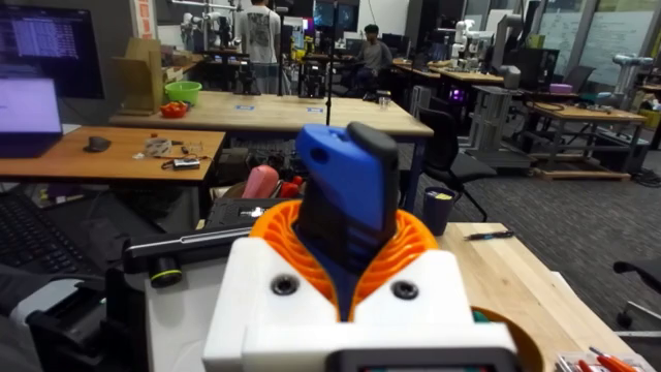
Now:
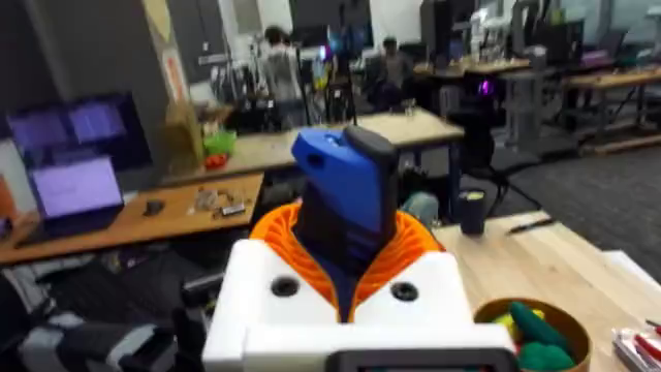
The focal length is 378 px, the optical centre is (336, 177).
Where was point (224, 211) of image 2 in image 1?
[176, 162]
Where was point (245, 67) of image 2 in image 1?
[222, 18]
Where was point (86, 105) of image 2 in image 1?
[33, 17]
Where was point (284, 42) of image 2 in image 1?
[267, 5]
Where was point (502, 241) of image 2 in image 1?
[461, 246]
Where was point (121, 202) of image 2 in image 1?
[59, 131]
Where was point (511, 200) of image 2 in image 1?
[462, 206]
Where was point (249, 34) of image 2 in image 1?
out of view
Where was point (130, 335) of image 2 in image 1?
[47, 288]
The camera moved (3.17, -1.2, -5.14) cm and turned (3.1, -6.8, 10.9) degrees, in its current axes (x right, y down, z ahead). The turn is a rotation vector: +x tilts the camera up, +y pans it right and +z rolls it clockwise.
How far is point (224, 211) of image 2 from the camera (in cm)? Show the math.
Match in image 1: (176, 162)
Lens distortion: small
With the camera's turn undone = (176, 162) rotated by (-3.1, 6.8, -10.9) degrees = (228, 208)
Shift in x = 228 - 224 = 4 px, too small to triangulate
Depth ~ 142.9 cm
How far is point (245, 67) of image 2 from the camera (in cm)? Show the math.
Match in image 1: (222, 18)
Lens distortion: small
With the camera's turn undone = (222, 18) rotated by (-3.1, 6.8, -10.9) degrees = (247, 65)
Shift in x = 247 - 245 = 2 px, too small to triangulate
Depth ~ 434.2 cm
